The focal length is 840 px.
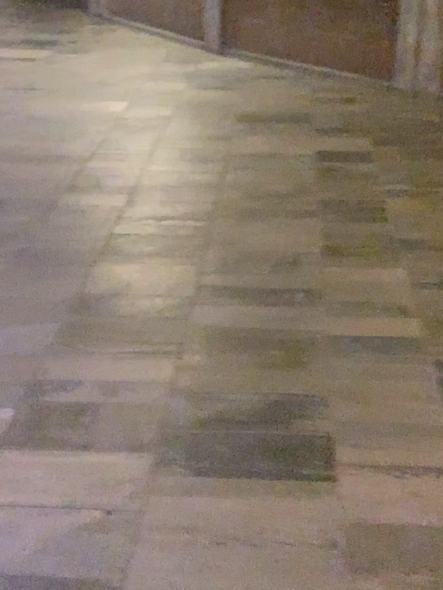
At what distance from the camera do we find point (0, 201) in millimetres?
3688

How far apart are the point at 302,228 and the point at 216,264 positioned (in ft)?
1.57

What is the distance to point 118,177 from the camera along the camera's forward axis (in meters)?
3.90

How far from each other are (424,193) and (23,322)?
1922 millimetres

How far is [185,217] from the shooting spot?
138 inches

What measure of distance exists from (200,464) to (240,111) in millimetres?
3080

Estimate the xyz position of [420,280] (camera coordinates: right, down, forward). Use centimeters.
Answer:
(72, -5, 299)

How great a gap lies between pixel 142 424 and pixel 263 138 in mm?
2512

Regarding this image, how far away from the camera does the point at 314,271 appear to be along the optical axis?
3059 millimetres

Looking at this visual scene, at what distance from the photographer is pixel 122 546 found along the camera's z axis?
1879 millimetres

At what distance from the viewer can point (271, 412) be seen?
2.31 meters

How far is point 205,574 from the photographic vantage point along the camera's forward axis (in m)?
1.81

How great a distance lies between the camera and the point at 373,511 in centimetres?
195

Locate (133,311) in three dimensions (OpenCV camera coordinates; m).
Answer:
(-0.29, 0.05, 2.80)

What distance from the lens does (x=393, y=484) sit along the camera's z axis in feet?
6.67

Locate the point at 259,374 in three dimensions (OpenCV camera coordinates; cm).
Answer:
(11, 23, 248)
